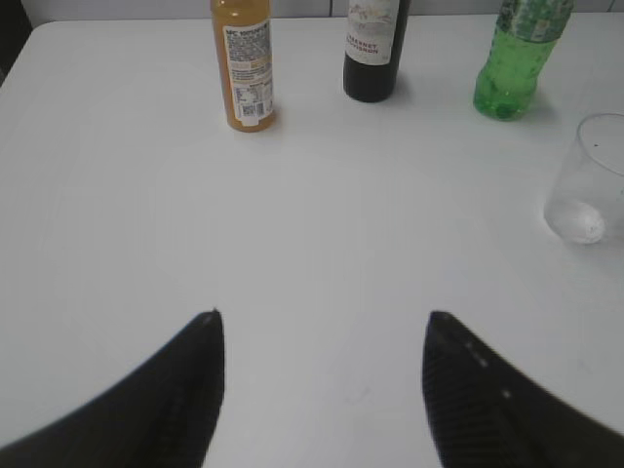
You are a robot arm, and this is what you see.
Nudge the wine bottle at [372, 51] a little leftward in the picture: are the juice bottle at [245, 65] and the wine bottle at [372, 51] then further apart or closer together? closer together
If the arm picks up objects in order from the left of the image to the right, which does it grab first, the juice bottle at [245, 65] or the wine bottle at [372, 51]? the juice bottle
